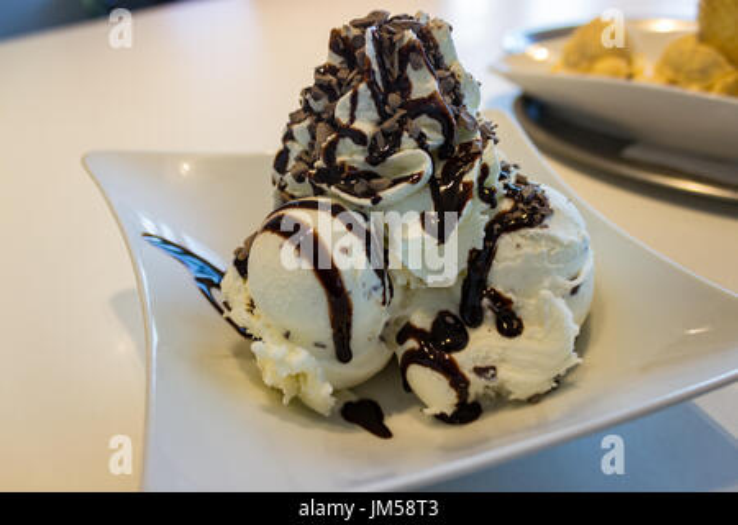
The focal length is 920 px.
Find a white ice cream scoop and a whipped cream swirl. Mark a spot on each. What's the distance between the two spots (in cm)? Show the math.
White ice cream scoop: at (314, 299), depth ~ 26.3 cm
Whipped cream swirl: at (391, 123), depth ~ 27.8 cm
Difference across the image ~ 5.7 cm
Depth difference = 27.8 - 26.3 = 1.5 cm
Distance = sqrt(difference across the image**2 + depth difference**2) = sqrt(5.7**2 + 1.5**2) = 5.9 cm
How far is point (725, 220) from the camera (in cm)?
36.5
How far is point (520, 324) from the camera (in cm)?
27.2
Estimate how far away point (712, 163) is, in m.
0.39
